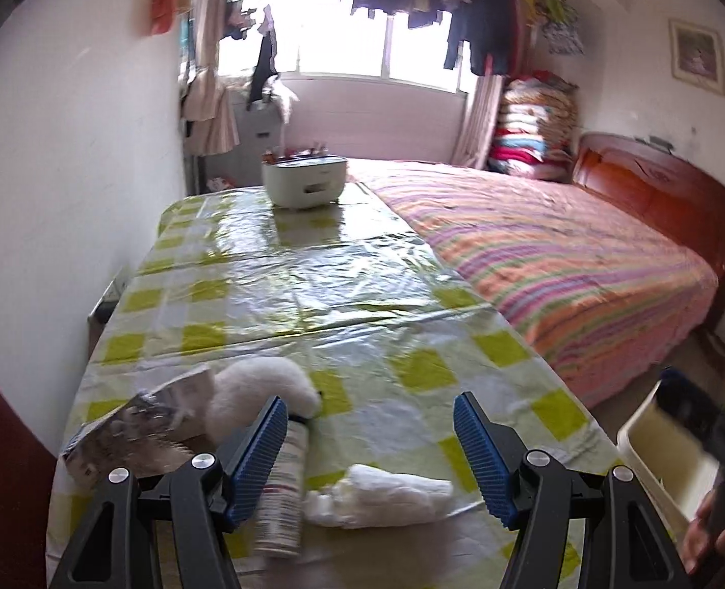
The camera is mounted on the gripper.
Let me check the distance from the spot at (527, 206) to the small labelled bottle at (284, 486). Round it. 117 centimeters
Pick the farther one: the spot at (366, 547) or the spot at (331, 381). the spot at (331, 381)
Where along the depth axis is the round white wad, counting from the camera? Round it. 22 centimeters
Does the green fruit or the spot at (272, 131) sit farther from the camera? not in view
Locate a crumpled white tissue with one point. (379, 496)
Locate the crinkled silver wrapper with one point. (131, 435)
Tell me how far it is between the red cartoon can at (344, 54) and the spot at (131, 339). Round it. not in this picture
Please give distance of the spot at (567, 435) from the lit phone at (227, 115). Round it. not in the image
